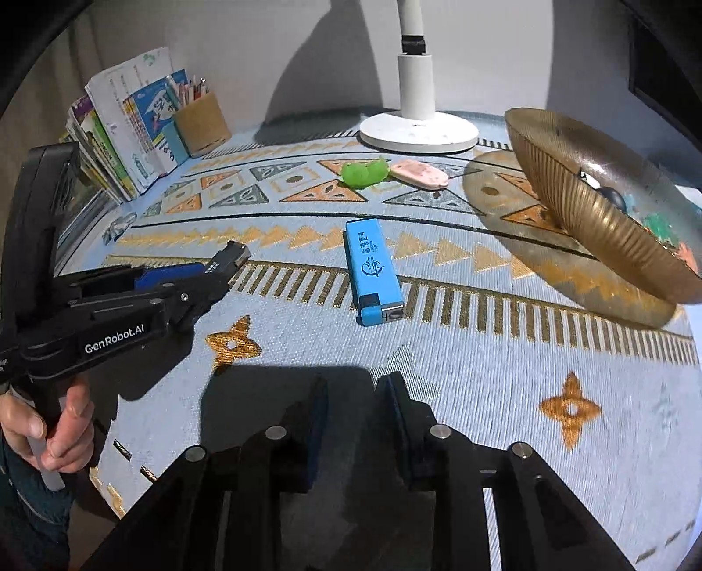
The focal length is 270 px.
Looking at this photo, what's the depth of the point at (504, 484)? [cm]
5.7
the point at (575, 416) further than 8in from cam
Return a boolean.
False
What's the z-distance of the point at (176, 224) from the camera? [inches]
10.1
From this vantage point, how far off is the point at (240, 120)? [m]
0.414
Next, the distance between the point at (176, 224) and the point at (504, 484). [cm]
35.6
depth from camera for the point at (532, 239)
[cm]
16.9
